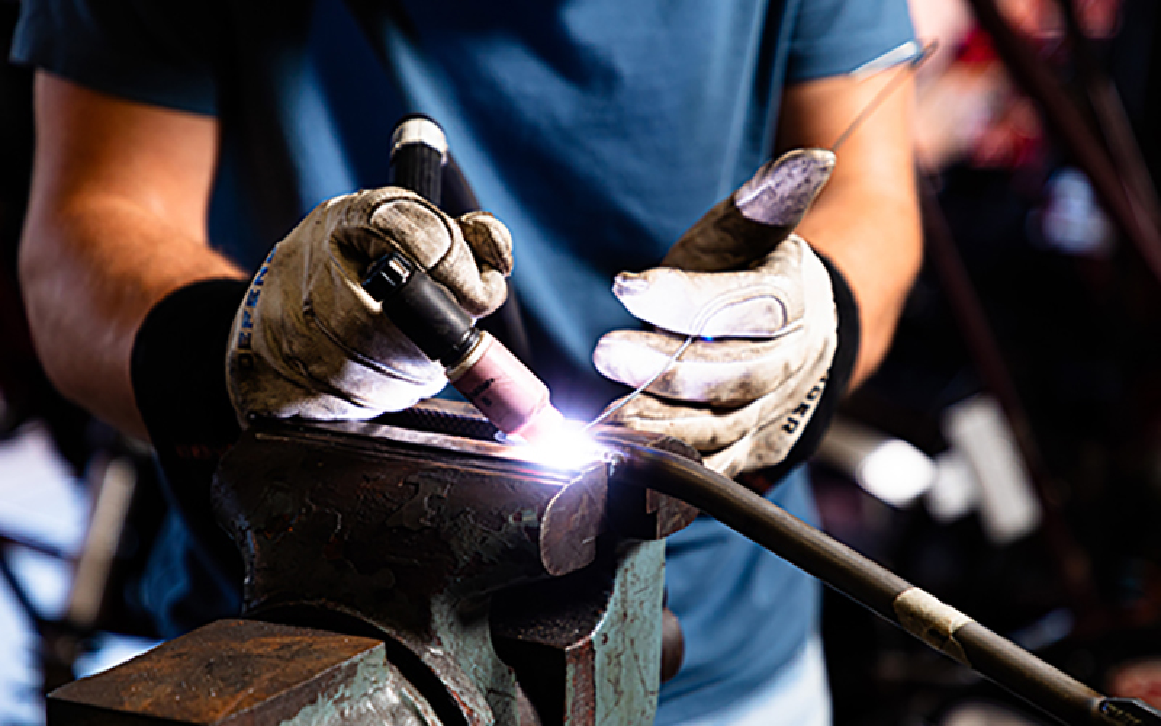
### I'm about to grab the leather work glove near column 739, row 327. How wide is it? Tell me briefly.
Width-wise, the leather work glove near column 739, row 327 comes in at 11.9 cm.

